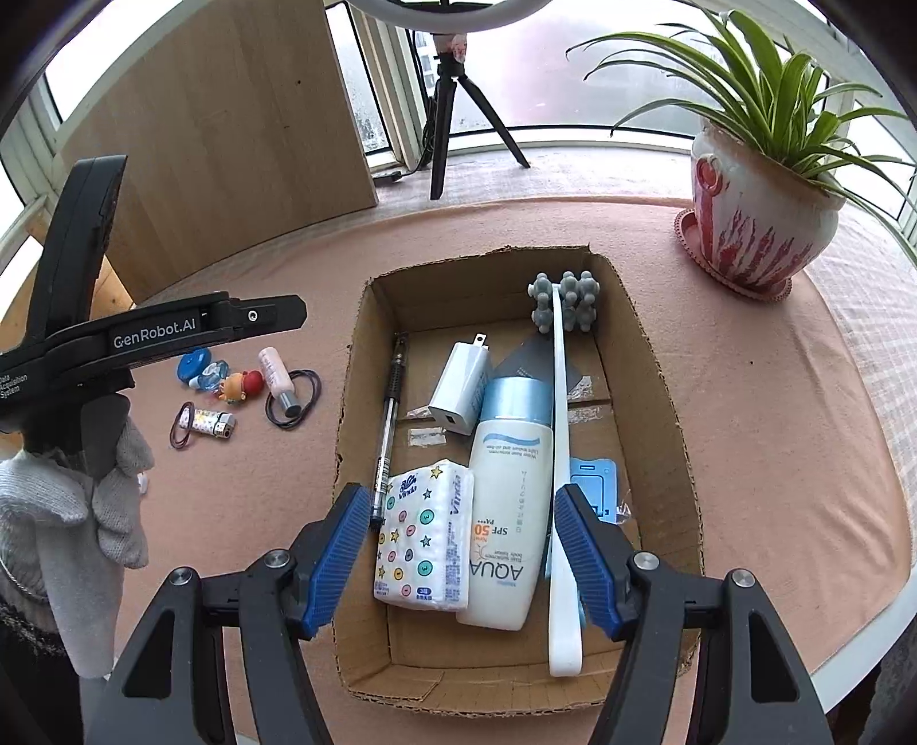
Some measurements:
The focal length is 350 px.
Operator: Give the pixel coordinates of a pen.
Robot: (387, 435)
Operator: Point to a white sunscreen bottle, then give the depth in millimetres.
Robot: (508, 516), 170 millimetres
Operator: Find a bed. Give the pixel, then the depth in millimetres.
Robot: The camera can't see the bed from here.
Operator: Point to a tissue pack.
Robot: (424, 539)
